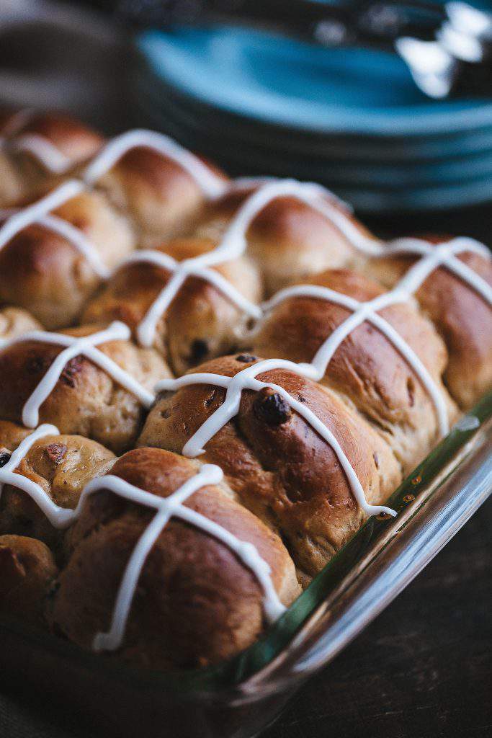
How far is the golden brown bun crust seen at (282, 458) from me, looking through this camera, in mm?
318mm from the camera.
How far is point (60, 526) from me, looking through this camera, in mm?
316mm from the camera.
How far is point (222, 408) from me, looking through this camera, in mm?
324mm from the camera.
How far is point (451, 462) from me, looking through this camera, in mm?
346mm from the camera.
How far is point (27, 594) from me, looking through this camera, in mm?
307mm from the camera.
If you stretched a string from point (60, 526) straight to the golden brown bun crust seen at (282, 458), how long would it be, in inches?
I'd say 2.5in.
